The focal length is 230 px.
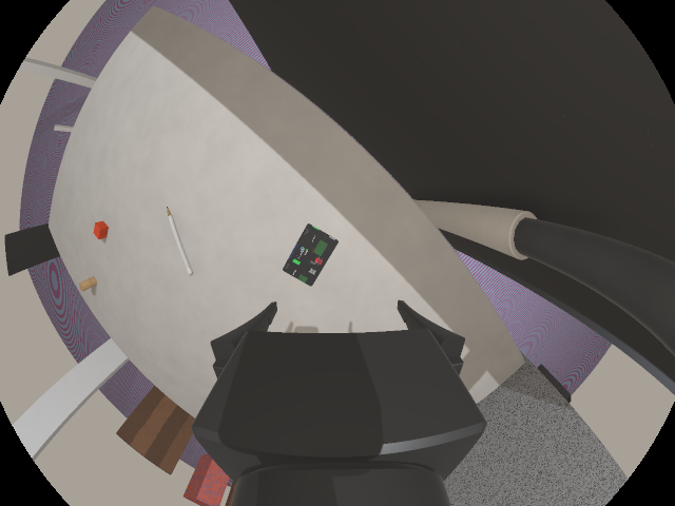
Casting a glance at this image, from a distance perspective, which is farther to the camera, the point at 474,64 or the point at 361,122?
the point at 361,122

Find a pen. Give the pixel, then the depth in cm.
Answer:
(178,242), 33.8 cm

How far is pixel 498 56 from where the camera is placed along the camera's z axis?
0.148 m

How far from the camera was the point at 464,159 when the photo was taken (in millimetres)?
426

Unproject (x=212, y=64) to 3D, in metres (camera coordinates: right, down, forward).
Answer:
(-0.223, -0.336, 0.267)

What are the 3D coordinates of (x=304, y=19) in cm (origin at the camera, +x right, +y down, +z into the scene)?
(-7.8, -55.1, 33.5)

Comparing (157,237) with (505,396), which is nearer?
(157,237)

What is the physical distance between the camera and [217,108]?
0.953 ft

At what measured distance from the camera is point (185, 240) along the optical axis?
1.133 feet

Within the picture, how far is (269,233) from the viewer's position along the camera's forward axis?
1.119 ft

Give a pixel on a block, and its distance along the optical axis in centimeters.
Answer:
(100,230), 31.6 centimeters

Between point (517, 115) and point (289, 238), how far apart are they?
0.384 metres

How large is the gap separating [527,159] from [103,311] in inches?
40.59

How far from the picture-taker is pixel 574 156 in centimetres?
15.8

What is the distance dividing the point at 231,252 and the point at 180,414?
2.220 m

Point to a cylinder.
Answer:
(88, 284)

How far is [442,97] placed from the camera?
31.1 cm

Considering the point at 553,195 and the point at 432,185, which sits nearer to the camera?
the point at 553,195

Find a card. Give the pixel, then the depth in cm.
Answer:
[310,254], 34.7 cm

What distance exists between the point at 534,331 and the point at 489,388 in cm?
154.6

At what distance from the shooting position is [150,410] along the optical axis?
3.839ft
